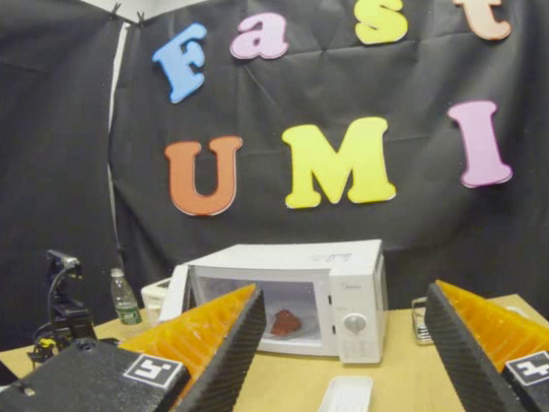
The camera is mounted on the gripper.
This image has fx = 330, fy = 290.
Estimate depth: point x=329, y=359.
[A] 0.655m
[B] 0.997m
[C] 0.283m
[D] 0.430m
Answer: A
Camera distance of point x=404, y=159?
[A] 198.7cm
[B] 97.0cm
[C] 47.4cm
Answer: B
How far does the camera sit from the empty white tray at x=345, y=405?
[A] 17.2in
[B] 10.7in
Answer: A
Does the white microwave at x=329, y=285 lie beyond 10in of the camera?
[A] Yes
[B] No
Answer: A
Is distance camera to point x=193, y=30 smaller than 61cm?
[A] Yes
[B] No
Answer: B
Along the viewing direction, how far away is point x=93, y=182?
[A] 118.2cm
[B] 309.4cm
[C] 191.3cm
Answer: A
